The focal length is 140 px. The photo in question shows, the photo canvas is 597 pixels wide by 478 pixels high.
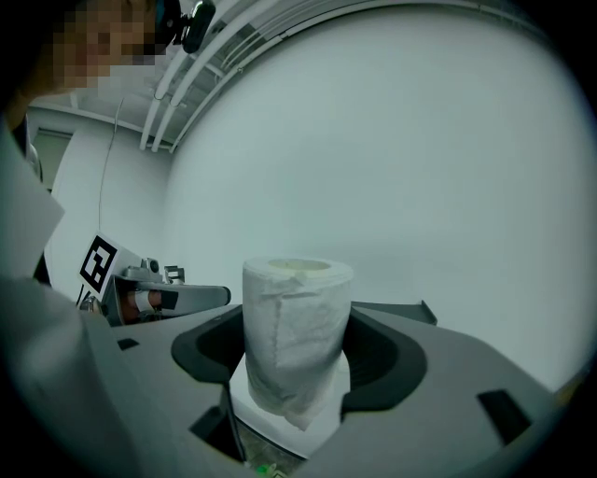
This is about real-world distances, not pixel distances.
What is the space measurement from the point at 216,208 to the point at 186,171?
86.6cm

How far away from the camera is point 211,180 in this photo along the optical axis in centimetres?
64.6

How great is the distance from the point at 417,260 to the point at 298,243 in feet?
0.855

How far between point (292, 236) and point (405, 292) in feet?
0.924

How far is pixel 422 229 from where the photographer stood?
0.217 metres

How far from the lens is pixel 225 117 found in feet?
2.293

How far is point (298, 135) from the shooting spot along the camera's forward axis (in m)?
0.378

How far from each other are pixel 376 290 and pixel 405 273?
0.066 m

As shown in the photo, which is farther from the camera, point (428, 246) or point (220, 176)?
point (220, 176)

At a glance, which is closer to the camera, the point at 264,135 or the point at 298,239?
the point at 298,239

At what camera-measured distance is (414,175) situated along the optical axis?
0.739 ft

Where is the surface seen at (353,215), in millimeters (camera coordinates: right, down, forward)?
(117, -46, 287)

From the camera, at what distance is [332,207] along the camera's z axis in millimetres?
312

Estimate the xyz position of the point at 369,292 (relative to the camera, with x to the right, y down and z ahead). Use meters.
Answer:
(0.145, 0.114, 0.256)

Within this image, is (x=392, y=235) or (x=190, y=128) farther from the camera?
(x=190, y=128)

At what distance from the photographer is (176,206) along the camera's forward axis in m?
1.002

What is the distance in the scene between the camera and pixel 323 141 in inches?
13.18
